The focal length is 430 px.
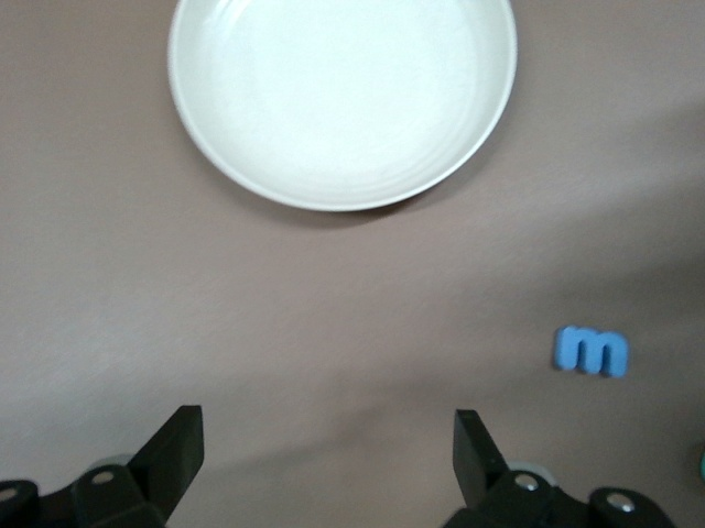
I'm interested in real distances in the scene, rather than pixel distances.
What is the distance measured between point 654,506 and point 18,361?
1.021 feet

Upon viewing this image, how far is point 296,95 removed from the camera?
26.6 centimetres

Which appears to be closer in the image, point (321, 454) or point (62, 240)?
point (321, 454)

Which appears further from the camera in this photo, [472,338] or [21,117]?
[21,117]

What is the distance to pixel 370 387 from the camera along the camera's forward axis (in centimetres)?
24.6

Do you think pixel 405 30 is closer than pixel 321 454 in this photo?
No

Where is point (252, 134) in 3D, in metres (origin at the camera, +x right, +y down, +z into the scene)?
(-0.062, -0.081, 0.258)

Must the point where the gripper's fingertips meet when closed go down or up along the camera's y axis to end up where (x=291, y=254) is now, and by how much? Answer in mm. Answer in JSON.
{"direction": "up", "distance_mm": 71}

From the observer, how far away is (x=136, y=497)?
3.75 inches

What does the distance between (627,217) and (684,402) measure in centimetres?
11.0

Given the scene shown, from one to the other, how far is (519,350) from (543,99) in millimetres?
157

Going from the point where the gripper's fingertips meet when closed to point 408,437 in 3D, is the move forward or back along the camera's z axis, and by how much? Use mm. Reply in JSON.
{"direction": "forward", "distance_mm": 77}

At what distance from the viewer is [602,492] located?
0.329 feet

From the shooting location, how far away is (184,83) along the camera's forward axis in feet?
0.811

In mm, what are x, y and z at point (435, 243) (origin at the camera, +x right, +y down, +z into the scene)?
(48, -15, 256)

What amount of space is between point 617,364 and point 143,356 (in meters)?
0.272

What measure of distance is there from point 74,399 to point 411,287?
20.9cm

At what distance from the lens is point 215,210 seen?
262 millimetres

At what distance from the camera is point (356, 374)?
9.72 inches

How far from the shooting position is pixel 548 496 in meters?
0.099

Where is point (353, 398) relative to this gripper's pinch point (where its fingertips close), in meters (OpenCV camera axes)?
(0.009, 0.013, 0.081)

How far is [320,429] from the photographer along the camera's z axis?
24.3 cm

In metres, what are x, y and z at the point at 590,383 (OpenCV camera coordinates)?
(0.135, 0.066, 0.243)

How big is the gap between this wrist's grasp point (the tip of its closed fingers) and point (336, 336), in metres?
0.089

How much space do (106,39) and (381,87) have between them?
18.4 centimetres
